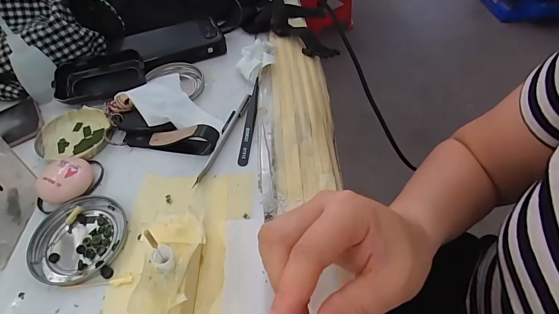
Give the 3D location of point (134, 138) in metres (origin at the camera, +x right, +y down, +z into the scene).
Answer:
(-0.157, -0.021, 0.336)

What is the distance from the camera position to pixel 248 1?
481 mm

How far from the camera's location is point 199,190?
0.987 ft

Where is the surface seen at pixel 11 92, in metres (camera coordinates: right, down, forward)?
(-0.338, -0.081, 0.379)

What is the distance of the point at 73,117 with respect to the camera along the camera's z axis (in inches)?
14.24

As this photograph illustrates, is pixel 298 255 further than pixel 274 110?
No

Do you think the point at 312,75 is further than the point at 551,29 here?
No

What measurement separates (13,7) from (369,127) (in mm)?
1267

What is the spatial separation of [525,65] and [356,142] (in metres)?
0.806

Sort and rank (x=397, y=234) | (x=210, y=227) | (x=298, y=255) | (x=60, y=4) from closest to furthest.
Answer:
(x=298, y=255) → (x=397, y=234) → (x=210, y=227) → (x=60, y=4)

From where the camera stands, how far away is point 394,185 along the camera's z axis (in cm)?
125.4

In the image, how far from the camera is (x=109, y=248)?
263mm

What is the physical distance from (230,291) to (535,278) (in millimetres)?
206

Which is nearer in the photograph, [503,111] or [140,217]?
[140,217]

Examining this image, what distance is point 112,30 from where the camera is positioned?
43.6 centimetres

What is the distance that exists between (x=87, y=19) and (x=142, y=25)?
5.01 inches

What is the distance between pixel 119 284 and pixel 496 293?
1.016 ft

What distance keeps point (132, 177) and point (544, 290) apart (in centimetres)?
33.7

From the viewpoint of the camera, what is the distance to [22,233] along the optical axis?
27.1cm

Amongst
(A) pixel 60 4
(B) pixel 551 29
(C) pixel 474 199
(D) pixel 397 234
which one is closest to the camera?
(D) pixel 397 234

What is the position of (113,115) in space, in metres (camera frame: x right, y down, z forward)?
(-0.182, -0.046, 0.338)

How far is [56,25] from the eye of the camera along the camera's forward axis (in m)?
0.362

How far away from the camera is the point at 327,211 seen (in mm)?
191
